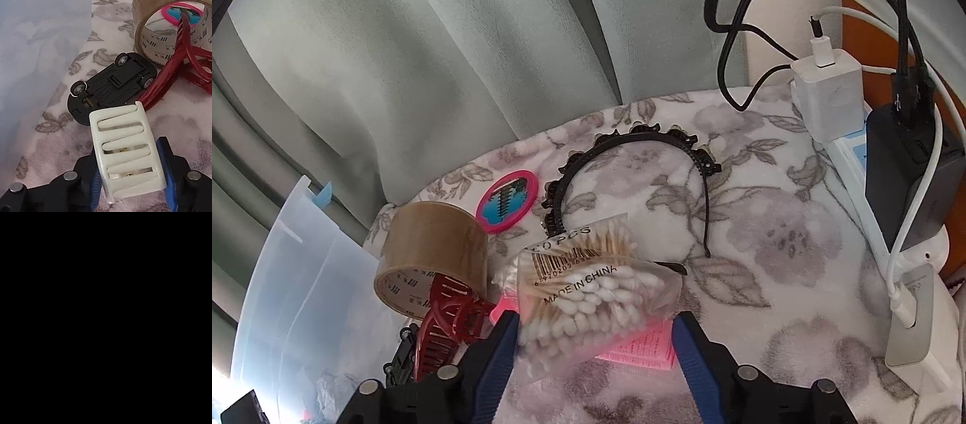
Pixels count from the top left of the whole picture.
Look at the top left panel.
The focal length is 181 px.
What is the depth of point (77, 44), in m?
0.17
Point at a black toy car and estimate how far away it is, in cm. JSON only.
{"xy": [113, 84], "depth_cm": 13.6}
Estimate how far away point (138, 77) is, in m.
0.14
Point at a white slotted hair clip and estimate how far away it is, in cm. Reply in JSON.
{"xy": [128, 152], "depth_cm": 8.8}
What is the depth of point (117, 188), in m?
0.08
